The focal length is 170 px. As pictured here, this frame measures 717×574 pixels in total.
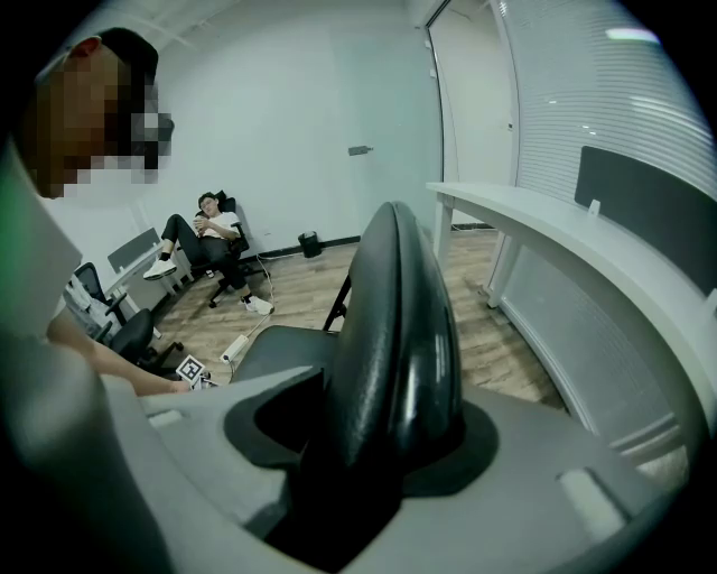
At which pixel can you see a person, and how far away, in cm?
(207, 241), 100.5 cm

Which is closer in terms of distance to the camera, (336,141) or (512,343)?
(512,343)

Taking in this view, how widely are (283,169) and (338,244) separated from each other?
40.86 inches

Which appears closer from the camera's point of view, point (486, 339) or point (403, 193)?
point (486, 339)

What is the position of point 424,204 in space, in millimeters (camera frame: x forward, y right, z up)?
(1603, 679, 857)

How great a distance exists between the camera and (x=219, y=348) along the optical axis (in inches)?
39.25

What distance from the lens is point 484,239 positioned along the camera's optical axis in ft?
5.830

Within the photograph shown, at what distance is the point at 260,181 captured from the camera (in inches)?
59.15

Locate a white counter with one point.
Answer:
(560, 237)

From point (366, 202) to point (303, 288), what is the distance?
1.056 m

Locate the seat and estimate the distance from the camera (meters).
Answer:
(281,349), 0.498 meters

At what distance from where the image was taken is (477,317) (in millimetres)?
948

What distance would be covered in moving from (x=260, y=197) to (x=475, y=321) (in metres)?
2.304

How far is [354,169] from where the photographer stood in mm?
1419

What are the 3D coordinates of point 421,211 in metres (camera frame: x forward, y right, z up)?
(1.648, 0.666, 0.799)

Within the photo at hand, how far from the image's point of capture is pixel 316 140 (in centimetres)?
131.2

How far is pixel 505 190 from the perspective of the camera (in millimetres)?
484

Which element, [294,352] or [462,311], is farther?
[462,311]

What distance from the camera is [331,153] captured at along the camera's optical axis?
1393 mm

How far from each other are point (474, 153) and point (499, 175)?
0.472 m
